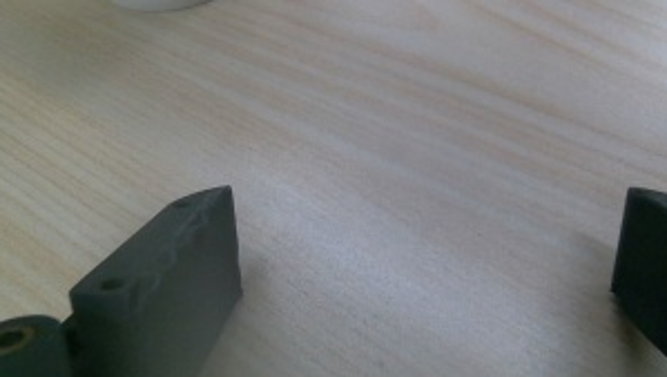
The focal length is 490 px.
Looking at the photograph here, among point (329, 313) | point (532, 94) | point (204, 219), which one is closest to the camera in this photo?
point (204, 219)

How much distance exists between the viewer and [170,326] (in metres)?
0.070

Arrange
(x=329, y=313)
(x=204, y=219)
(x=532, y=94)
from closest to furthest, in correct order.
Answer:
(x=204, y=219)
(x=329, y=313)
(x=532, y=94)

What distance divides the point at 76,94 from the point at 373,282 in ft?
0.311

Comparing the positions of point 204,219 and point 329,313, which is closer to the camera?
point 204,219

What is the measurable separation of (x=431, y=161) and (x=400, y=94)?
0.073 feet

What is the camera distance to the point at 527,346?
0.312 feet

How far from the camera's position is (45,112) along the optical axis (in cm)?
13.5

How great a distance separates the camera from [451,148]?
0.119 metres

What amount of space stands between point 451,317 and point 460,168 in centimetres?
3.7

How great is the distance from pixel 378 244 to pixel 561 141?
0.054m

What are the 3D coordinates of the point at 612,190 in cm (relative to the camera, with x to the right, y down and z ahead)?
(6.7, 0.1, 11.0)

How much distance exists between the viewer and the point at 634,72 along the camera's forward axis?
12.6 cm

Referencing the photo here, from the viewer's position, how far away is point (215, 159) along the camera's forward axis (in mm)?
123

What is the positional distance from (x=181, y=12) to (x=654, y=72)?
13.8cm

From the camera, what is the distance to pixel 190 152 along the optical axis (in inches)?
4.91

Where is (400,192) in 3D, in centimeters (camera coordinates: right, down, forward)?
(1.6, 0.1, 11.4)

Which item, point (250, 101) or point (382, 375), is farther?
point (250, 101)

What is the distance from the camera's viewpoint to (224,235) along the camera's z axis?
0.088 metres

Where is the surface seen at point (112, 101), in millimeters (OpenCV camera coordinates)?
(-58, -23, 135)

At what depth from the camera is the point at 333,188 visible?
11.7 centimetres

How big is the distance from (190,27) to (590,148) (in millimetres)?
116
